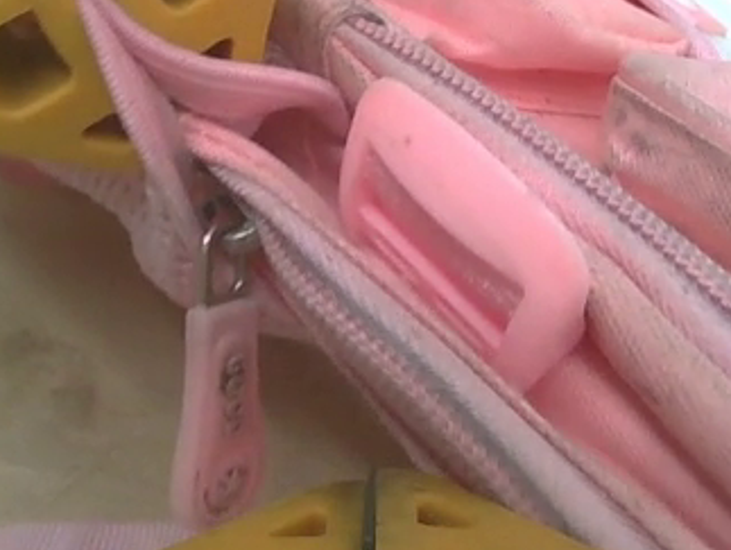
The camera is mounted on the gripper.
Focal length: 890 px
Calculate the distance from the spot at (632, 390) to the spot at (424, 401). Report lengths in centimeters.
Looks like 2.2 cm.
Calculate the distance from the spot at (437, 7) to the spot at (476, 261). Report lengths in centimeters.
Looks like 7.4 cm.
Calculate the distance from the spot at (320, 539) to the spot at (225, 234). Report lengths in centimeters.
Looks like 4.4 cm.
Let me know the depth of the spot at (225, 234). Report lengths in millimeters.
I'd estimate 111 mm.
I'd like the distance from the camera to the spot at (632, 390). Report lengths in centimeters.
9.4 cm, roughly.
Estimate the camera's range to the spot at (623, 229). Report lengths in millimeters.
That's 93 mm.
